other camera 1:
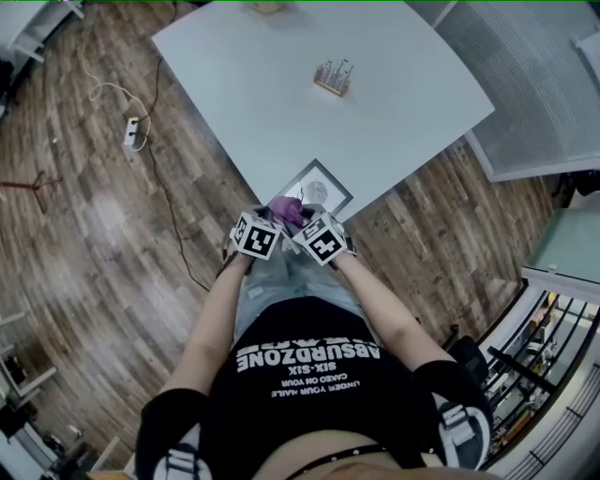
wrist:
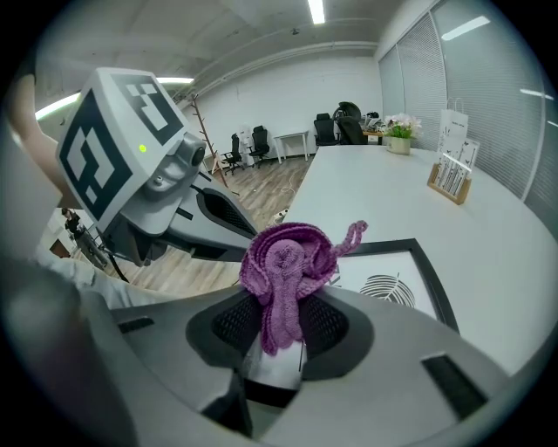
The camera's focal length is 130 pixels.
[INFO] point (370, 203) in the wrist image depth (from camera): 21.6 centimeters
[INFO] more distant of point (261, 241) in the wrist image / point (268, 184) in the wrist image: point (268, 184) in the wrist image
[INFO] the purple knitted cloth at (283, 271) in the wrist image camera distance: 8.9 centimeters
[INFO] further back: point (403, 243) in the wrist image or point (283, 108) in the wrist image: point (283, 108) in the wrist image
